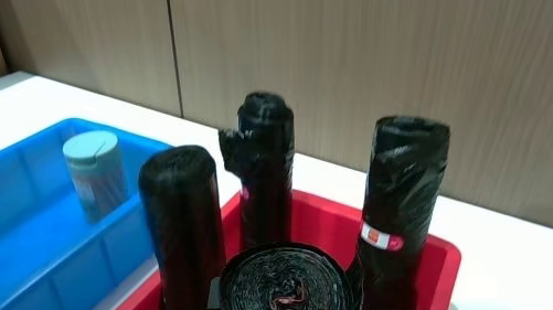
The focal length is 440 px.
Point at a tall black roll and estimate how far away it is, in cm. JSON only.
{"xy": [179, 178], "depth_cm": 22.0}
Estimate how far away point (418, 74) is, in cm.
42.6
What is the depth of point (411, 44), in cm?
41.6
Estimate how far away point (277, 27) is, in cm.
48.0
